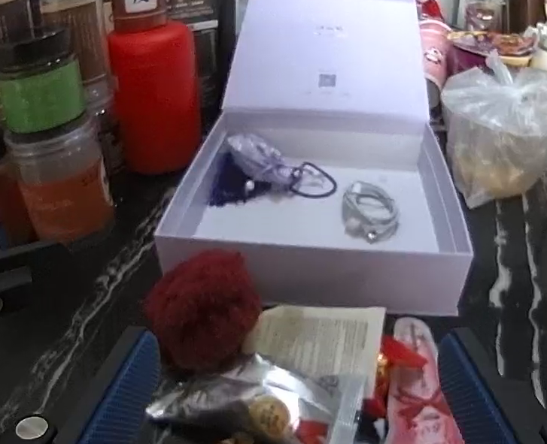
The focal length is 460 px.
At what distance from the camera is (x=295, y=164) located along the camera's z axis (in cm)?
50.0

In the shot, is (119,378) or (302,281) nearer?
(119,378)

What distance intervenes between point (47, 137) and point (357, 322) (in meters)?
0.271

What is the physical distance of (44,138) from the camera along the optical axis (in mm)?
334

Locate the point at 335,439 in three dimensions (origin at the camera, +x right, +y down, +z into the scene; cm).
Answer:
(2.9, 10.6, 20.8)

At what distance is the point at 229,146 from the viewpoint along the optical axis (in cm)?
44.8

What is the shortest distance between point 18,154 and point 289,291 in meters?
0.242

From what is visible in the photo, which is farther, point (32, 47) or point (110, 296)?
point (110, 296)

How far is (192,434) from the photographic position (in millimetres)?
255

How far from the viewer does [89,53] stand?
374mm

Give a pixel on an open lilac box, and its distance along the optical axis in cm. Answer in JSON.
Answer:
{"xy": [309, 285], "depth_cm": 32.3}

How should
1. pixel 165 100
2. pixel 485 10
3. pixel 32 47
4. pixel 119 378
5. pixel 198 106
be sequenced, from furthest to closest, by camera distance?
pixel 485 10
pixel 198 106
pixel 165 100
pixel 32 47
pixel 119 378

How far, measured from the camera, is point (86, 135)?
35.5 cm

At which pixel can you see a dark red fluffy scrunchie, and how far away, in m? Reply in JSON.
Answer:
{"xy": [204, 322], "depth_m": 0.235}

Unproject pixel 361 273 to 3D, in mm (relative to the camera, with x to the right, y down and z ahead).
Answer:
(60, 35, 311)

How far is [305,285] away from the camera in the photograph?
324 mm

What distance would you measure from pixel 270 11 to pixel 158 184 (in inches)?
10.56

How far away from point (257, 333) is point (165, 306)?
0.220 ft

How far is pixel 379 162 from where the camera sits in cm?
49.9
